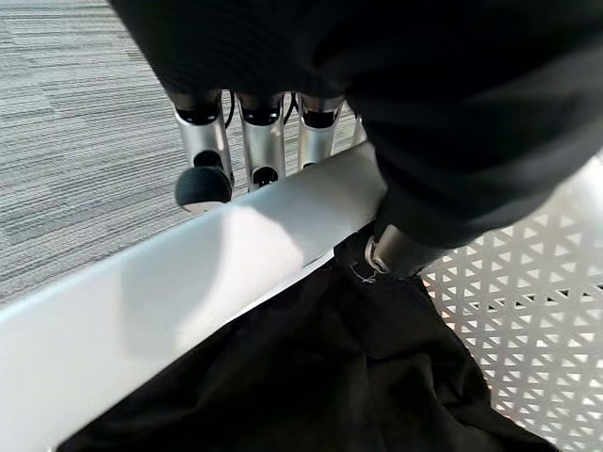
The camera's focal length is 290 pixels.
farther object (point (199, 294) | point (63, 222)):
point (63, 222)
farther object (point (317, 239) | point (80, 288)):
point (317, 239)
point (239, 295) distance from viewpoint (centimetres):
8.9
direct distance point (199, 294)–point (270, 207) (centimetres):
3.3
point (63, 222) ↔ point (239, 295) distance (centimetres):
63.9
point (270, 207) distance from viewpoint (centimetres):
9.3
range to point (96, 363) (centimetres):
7.3
